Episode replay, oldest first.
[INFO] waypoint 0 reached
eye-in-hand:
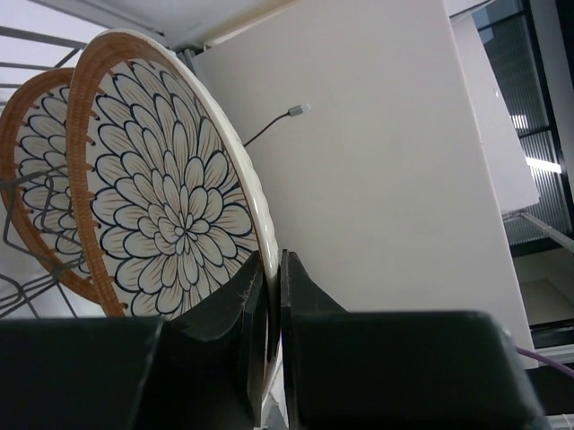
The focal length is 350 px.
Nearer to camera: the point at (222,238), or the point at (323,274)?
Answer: the point at (222,238)
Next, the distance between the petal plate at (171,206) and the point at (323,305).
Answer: 127 millimeters
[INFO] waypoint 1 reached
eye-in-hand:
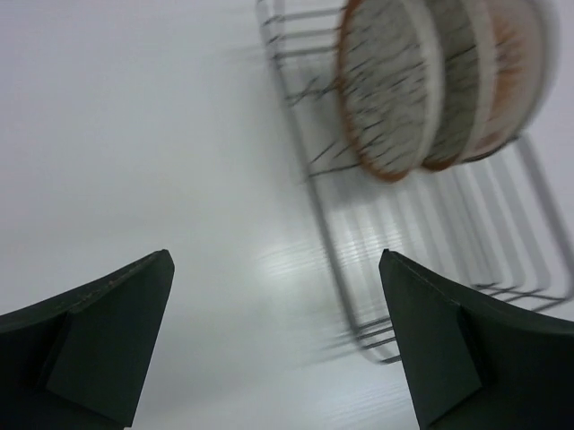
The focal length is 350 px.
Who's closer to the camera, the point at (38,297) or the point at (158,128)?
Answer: the point at (38,297)
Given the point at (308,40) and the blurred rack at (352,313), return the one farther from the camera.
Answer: the point at (308,40)
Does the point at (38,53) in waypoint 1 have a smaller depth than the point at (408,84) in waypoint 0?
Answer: yes
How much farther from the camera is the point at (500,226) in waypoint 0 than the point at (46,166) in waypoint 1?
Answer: 451 millimeters
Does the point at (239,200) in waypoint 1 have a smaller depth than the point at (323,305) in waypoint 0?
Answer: no
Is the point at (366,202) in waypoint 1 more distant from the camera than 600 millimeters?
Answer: no
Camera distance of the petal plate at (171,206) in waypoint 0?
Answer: 188 millimeters
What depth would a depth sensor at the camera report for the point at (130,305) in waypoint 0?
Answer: 208 millimeters
